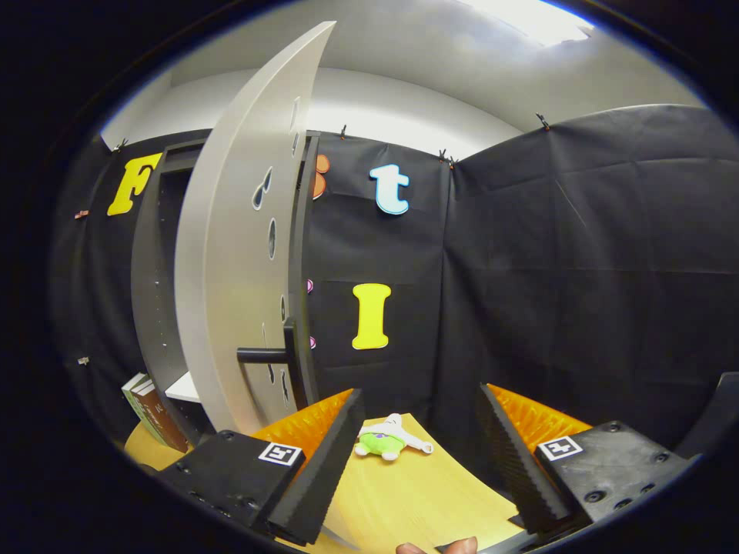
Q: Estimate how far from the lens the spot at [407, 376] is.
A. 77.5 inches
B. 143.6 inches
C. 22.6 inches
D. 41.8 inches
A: D
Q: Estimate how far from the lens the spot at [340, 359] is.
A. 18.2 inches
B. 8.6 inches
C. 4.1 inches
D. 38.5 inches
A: D
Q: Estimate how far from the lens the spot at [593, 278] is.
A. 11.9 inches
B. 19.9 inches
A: B
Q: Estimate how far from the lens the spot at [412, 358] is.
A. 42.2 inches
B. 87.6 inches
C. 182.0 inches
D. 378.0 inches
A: A
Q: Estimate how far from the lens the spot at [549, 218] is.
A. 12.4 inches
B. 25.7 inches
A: B
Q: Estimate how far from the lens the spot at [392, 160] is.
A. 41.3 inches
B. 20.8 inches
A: A
